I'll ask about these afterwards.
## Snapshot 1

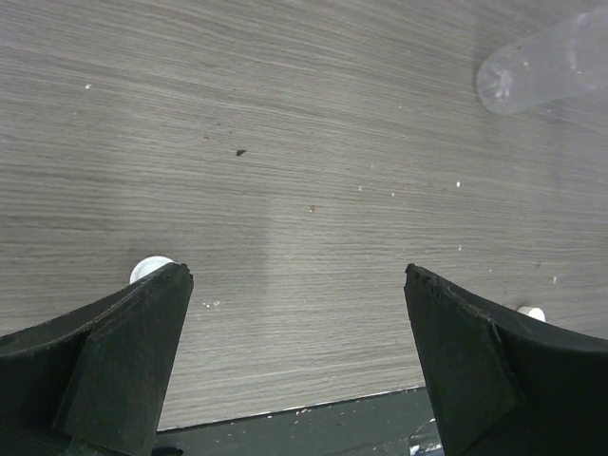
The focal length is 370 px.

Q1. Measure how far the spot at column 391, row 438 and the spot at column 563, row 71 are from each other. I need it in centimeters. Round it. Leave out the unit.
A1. 34

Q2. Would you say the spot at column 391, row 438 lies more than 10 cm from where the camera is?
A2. Yes

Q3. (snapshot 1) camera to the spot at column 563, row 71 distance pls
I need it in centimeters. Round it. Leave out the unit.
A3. 30

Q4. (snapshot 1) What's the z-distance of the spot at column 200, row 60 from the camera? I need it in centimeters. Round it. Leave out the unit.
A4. 25

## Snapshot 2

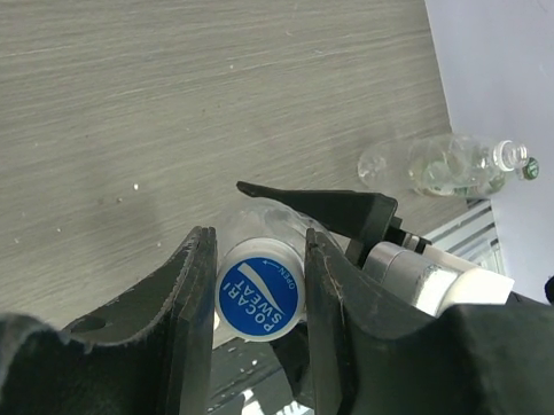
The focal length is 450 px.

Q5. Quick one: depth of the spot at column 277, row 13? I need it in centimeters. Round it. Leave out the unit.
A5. 53

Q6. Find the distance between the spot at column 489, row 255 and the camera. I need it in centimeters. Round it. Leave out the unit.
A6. 78

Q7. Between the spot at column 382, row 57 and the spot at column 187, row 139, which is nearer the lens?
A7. spot at column 187, row 139

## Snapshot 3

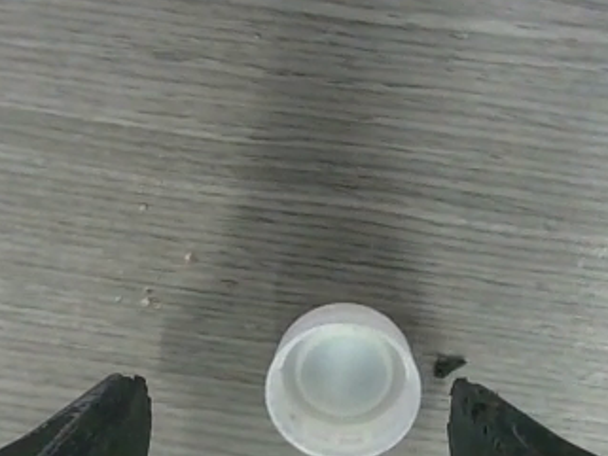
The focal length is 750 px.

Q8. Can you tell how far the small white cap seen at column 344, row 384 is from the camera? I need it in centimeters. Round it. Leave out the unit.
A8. 16

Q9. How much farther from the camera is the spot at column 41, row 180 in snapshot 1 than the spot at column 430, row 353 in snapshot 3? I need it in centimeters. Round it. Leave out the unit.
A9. 6

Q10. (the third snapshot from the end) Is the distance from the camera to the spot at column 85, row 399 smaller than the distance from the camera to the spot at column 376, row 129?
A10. Yes

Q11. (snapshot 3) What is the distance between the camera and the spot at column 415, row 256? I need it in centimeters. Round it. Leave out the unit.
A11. 15

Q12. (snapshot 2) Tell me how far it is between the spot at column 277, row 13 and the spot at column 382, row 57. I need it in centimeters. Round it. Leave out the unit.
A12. 18

